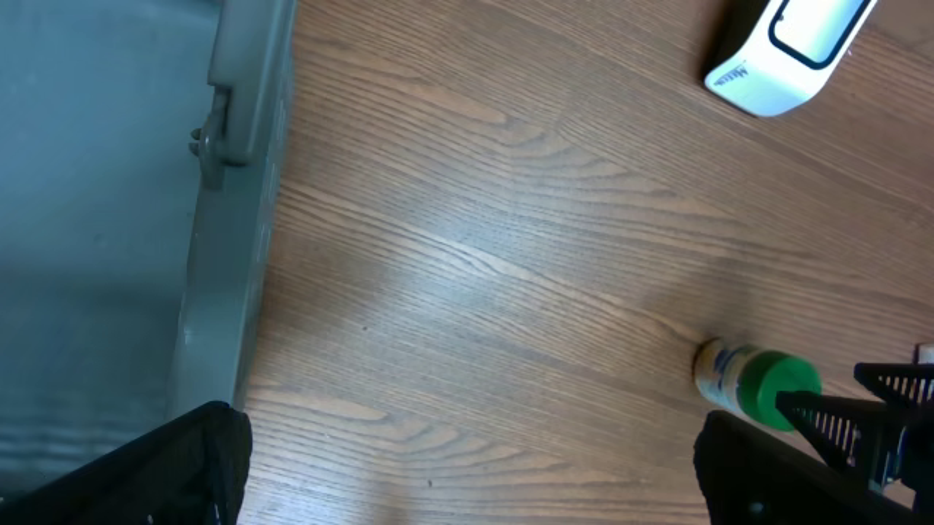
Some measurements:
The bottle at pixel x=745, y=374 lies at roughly 16.5 in from the camera.
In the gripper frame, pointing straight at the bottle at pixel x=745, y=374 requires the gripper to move down.
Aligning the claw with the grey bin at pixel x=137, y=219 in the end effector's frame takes 10.0 in to the left and 2.2 in down.
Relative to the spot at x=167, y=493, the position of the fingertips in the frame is higher.
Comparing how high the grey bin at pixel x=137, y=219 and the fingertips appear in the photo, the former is higher.
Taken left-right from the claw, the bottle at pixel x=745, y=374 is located 9.6 in to the right.
